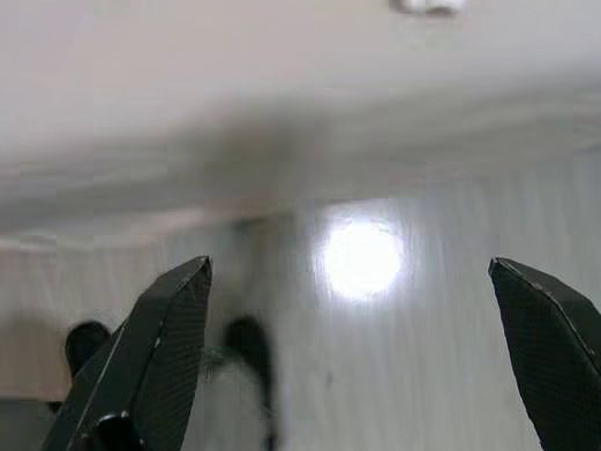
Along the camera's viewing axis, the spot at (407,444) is 0.631 m out.
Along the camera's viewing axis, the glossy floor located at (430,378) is 0.634 m out.
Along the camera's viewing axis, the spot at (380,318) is 0.637 m out.
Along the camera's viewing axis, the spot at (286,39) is 0.226 m out.
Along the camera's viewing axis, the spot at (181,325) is 0.091 m out.
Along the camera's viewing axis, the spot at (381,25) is 0.227 m out.
